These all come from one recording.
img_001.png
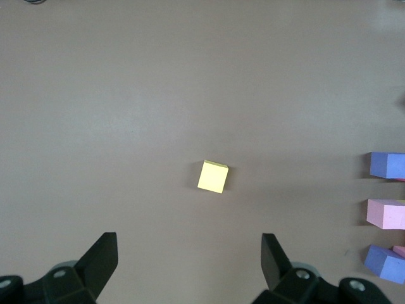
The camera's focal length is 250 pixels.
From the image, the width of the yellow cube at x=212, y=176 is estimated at 0.060 m.
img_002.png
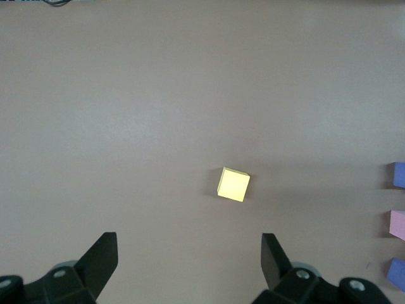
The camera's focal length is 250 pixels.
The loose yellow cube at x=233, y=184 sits 0.569 m from the camera.
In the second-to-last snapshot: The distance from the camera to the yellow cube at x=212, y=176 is 0.583 m.
